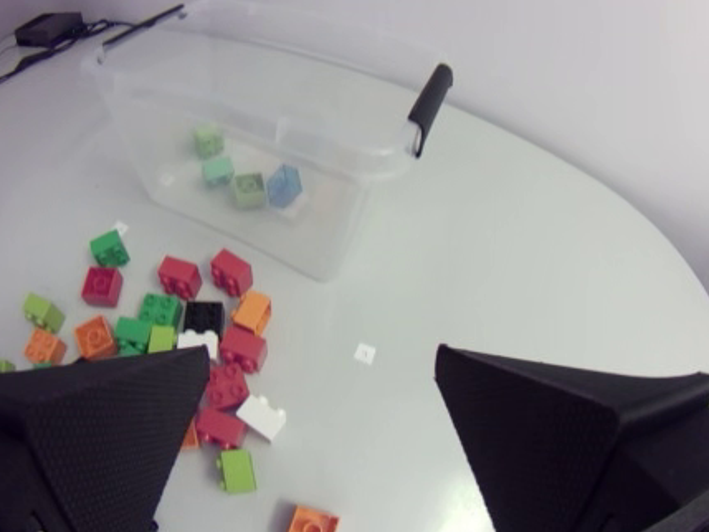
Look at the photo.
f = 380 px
What distance separates the black handle near (428, 101) from the camera (centimeters)? Number only. 22.5
Along the viewing direction, how far away is the lone orange brick near (308, 526) (centimeters)? Number only. 21.5
Depth reading at pixel (417, 308) (centimeters)? Number only. 35.2
Range to pixel (104, 128) (centimeters)? Number only. 42.9
whether pixel (7, 296) is farther from the viewer than pixel (480, 207)
Yes or no? no
Work out how far pixel (104, 128) is from the black handle near (428, 101). Answer in centimeters. Number only. 46.5
